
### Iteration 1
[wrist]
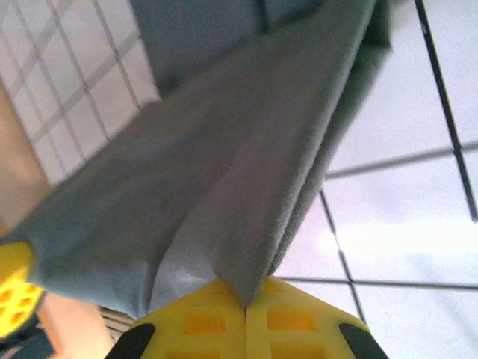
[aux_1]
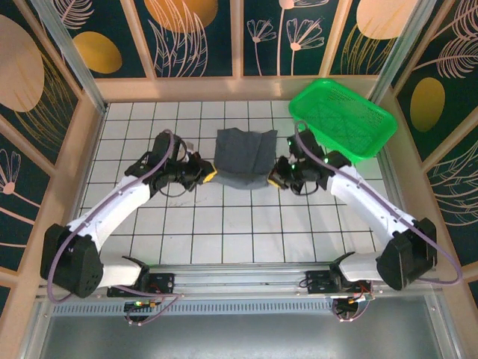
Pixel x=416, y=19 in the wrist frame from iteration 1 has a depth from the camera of 6.9 inches.
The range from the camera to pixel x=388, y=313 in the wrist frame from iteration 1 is 9.9 inches.

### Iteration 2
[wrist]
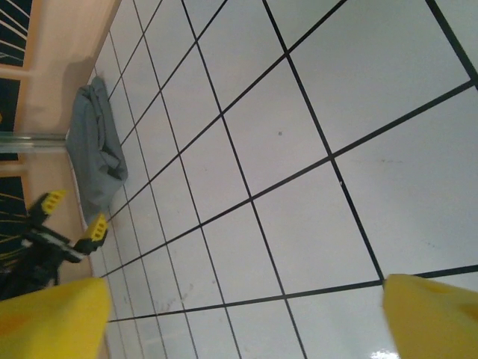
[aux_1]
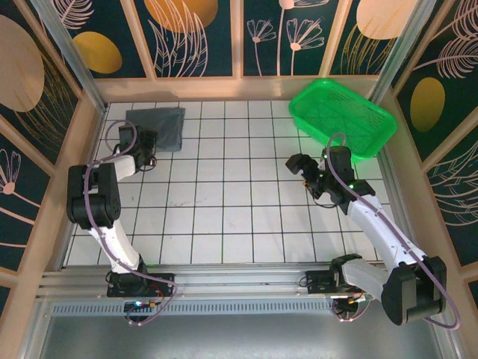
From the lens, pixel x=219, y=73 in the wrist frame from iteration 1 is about 10.0 inches away.
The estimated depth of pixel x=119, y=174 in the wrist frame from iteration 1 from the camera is 9.2 inches.
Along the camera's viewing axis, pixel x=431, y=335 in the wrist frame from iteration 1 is 9.3 inches out.
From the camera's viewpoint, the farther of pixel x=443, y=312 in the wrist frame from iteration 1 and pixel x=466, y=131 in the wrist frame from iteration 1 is pixel x=443, y=312 in the wrist frame from iteration 1.
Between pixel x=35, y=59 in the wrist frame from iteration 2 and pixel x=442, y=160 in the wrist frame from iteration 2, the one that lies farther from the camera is pixel x=35, y=59 in the wrist frame from iteration 2.
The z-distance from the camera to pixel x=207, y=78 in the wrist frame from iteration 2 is 13.3 inches.
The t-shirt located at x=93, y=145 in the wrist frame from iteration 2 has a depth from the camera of 21.4 inches.
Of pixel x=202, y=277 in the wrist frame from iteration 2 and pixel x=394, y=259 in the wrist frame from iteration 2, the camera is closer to pixel x=394, y=259 in the wrist frame from iteration 2.
